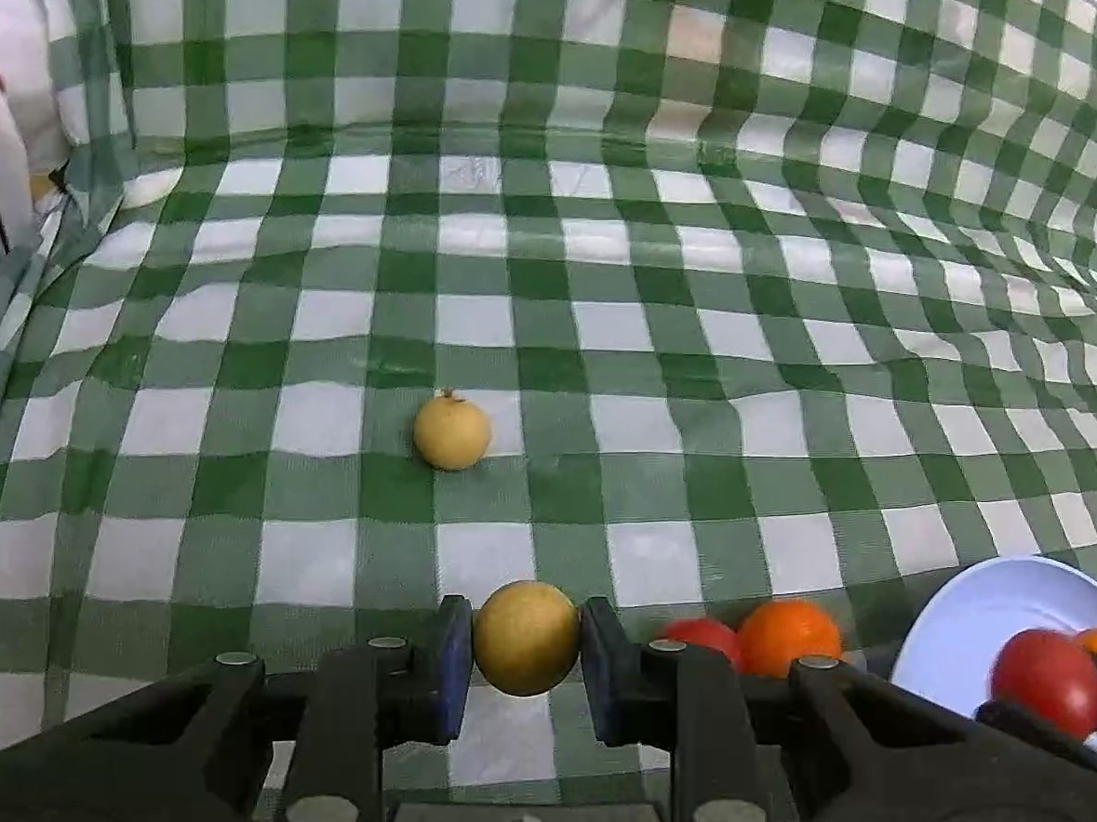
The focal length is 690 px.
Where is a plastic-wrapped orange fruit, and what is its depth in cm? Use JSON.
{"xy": [789, 629], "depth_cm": 21.0}
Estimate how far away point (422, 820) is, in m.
0.06
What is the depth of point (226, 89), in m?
0.32
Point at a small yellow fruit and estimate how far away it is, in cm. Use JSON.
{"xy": [526, 637], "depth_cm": 13.7}
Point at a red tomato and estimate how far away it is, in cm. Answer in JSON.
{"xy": [1042, 670], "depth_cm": 11.6}
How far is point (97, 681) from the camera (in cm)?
17.8
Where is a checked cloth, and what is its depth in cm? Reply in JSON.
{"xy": [830, 196], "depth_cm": 40.7}
